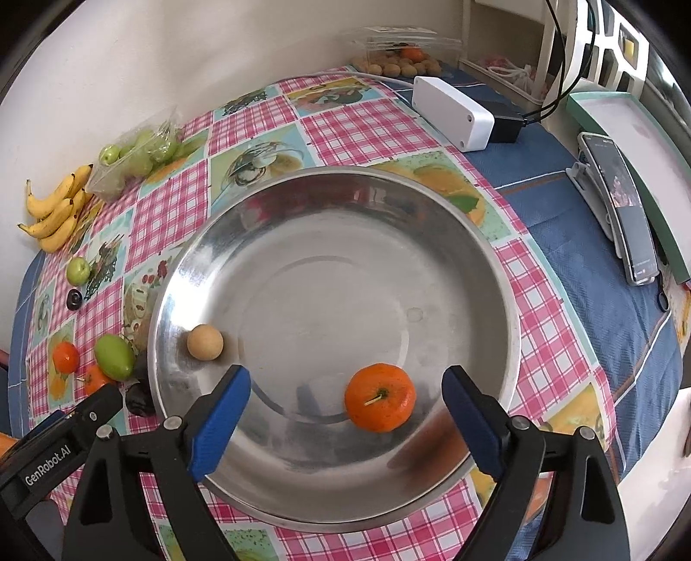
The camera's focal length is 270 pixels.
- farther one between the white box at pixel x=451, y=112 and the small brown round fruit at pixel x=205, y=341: The white box.
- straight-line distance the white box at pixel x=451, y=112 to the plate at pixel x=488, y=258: 18.2 centimetres.
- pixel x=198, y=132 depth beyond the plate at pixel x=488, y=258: 18.4 centimetres.
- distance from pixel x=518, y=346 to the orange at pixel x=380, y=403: 7.9 centimetres.
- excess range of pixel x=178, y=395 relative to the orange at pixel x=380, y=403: 2.3 centimetres.
